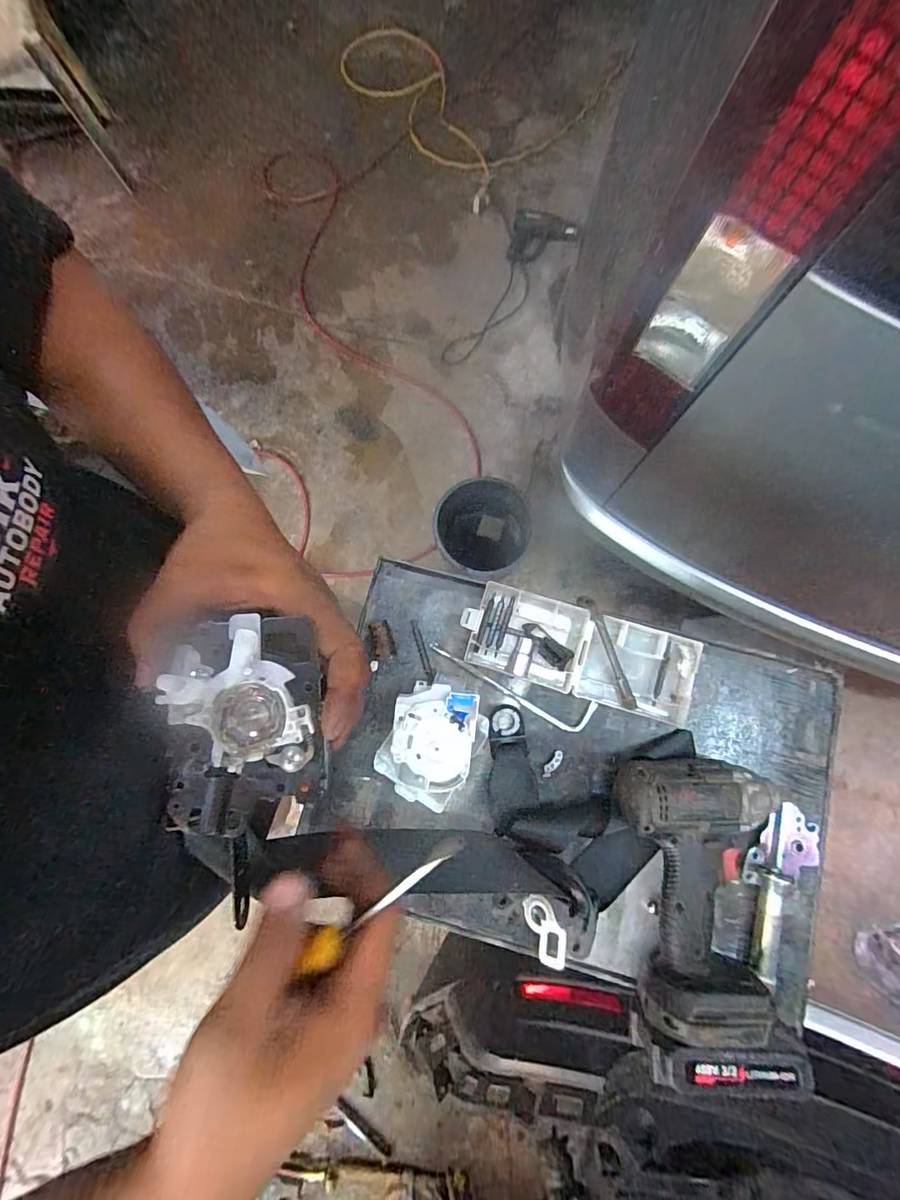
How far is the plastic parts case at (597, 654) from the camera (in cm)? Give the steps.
Edges: (462, 618), (693, 686)
Physical span ≈ 24.5 cm
Span in pixels = √((693 - 462)² + (686 - 618)²) = 241 px
Focal length ≈ 470 px
Depth = focal length · physical span / span in pixels = 470 · 24.5 / 241 = 47.8 cm
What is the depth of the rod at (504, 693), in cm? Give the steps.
Edges: (432, 650), (596, 710)
Physical span ≈ 17.9 cm
Span in pixels = √((596 - 432)² + (710 - 650)²) = 175 px
Depth = focal length · physical span / span in pixels = 470 · 17.9 / 175 = 48.1 cm
